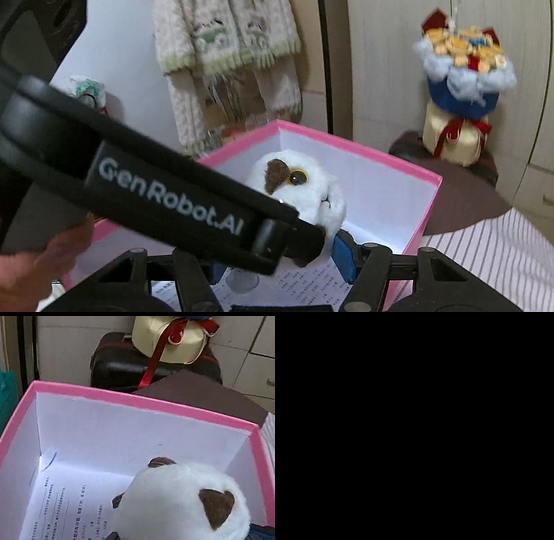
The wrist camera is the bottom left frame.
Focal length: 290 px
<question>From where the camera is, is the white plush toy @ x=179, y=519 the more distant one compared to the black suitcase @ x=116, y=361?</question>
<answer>no</answer>
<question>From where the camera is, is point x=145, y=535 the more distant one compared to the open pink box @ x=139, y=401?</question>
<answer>no</answer>
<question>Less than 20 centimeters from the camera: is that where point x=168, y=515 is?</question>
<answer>yes</answer>
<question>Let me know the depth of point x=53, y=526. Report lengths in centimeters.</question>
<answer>From where the picture was taken, point x=53, y=526 is about 25.7 centimeters away.</answer>
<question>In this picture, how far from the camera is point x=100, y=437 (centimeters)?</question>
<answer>The camera sees point x=100, y=437 at a depth of 27.4 centimeters.</answer>
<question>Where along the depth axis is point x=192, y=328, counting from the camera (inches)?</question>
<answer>Along the camera's viewing axis, point x=192, y=328 is 25.9 inches out.</answer>
